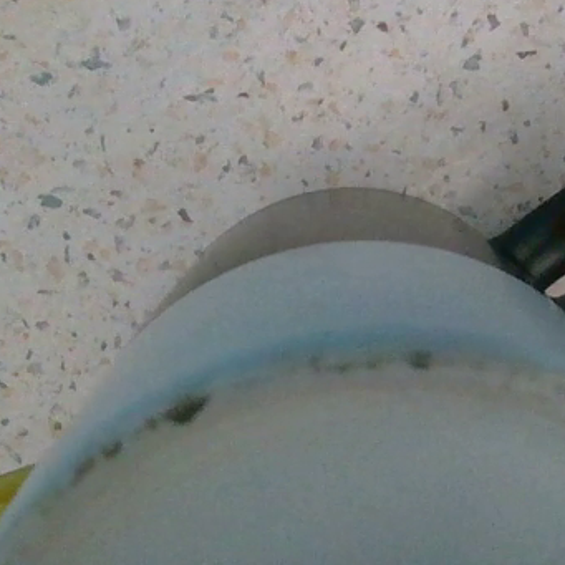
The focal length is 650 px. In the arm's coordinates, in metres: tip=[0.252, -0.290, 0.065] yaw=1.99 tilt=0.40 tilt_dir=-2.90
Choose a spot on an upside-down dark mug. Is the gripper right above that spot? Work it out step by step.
Upside-down dark mug: pixel (386, 532)
Spot straight below the gripper: (345, 396)
Gap right in the picture ≈ 0.000 m
Gap up in the picture ≈ 0.015 m (as if seen from straight overhead; perspective puts the point's pixel below the landing spot)
Picture right, in the arm's axes = (cos(yaw), sin(yaw)) = (cos(1.99), sin(1.99)) = (-0.407, 0.913)
Picture up, in the arm's axes = (-sin(yaw), cos(yaw)) = (-0.913, -0.407)
Move = gap right × picture right + gap up × picture up = 0.000 × (-0.407, 0.913) + 0.015 × (-0.913, -0.407) = (-0.014, -0.006) m
New position = tip + move = (0.252, -0.290) + (-0.014, -0.006) = (0.238, -0.296) m
Distance to move = √((-0.014)² + (-0.006)²) = 0.015 m
Lined up (within 0.02 m)? 0.015 < 0.02, so yes
